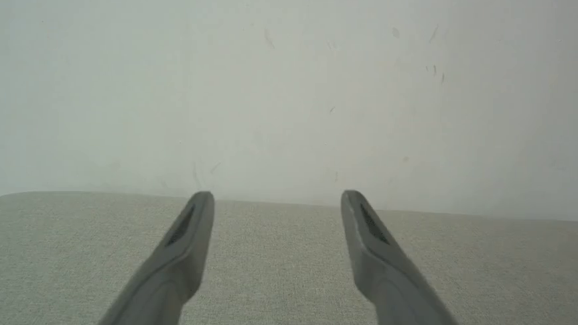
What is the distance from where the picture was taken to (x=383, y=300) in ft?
0.233

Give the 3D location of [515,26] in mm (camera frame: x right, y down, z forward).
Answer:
(374, -224, 522)

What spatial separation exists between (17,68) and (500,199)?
91.4cm

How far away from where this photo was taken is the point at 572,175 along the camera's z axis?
2.110ft

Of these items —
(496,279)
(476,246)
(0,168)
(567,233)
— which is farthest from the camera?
(0,168)

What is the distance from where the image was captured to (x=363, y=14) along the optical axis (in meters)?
0.506

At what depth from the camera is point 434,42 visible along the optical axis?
0.527 m

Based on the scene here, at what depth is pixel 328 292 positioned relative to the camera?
0.305m

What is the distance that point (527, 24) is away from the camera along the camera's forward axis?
0.521 metres

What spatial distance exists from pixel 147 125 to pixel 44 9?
0.759 ft

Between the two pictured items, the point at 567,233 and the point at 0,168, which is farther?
the point at 0,168

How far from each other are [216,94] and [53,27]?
0.885 feet

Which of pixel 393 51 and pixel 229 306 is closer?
pixel 229 306

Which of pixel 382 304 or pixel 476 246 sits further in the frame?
pixel 476 246

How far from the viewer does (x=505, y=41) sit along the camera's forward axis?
53.1cm

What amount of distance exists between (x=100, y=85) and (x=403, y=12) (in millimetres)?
506

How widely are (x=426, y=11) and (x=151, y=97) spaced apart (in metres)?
0.469

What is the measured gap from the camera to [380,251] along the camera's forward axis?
0.251 ft

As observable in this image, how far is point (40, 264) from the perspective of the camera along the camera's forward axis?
318mm

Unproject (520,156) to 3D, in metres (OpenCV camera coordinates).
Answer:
(0.446, -0.012, 0.620)

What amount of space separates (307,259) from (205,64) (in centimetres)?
35.3

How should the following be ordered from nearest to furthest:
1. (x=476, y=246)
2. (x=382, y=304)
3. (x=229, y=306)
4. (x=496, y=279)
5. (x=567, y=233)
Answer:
(x=382, y=304), (x=229, y=306), (x=496, y=279), (x=476, y=246), (x=567, y=233)

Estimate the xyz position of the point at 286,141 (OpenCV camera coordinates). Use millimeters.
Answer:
(-5, -38, 586)
